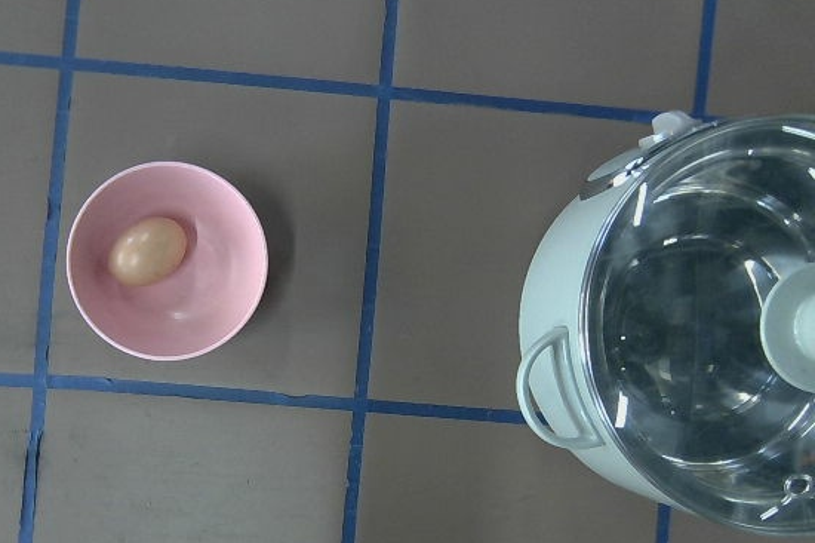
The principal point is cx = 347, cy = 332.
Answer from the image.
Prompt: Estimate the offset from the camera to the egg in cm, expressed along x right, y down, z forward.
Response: (-14.2, -5.8, 49.1)

